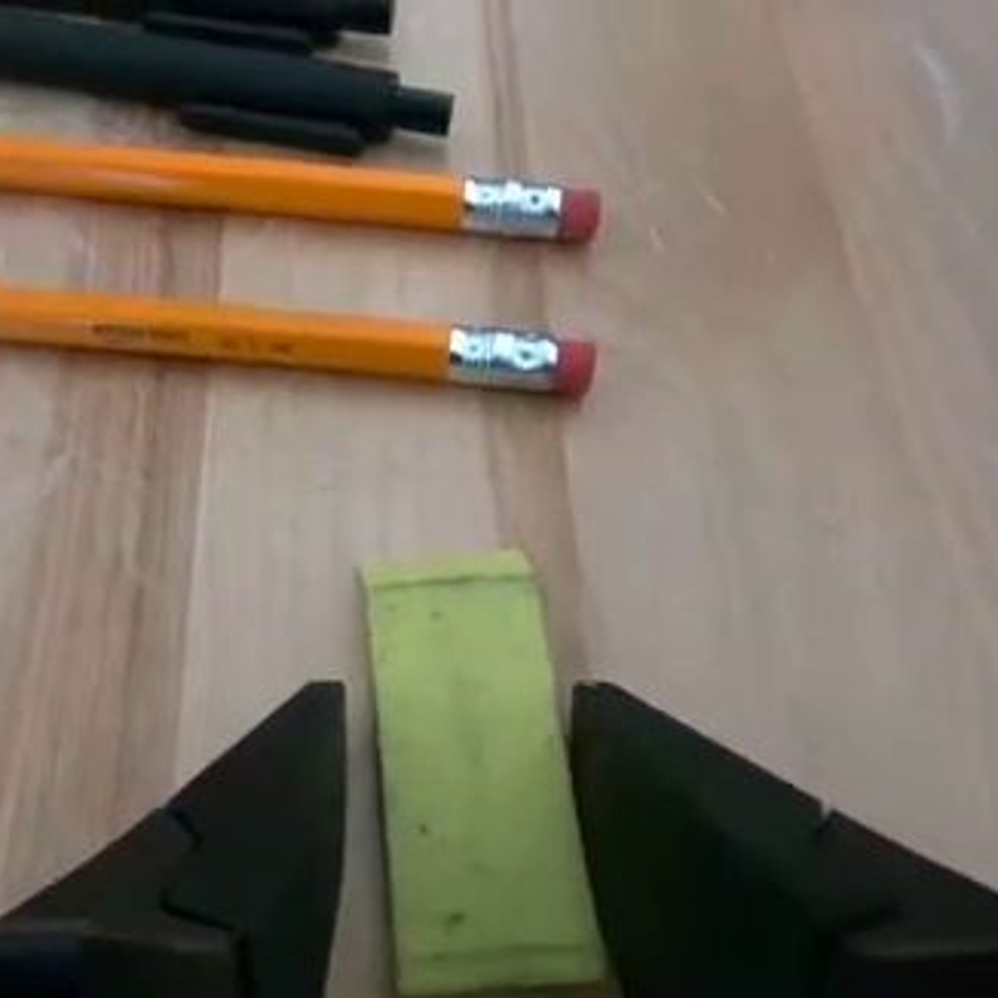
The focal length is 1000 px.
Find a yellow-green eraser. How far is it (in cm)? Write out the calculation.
Position in the image: (485, 846)
Edge pixels: (464, 558), (501, 988)
Apparent span = √((501 − 464)² + (988 − 558)²) = 432 px
Physical span ≈ 4.2 cm
Depth = focal length × physical span ÷ apparent span = 1000 × 4.2 ÷ 432 = 9.7 cm
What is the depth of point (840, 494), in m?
0.12
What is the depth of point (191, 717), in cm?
10.0
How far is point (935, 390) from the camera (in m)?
0.13
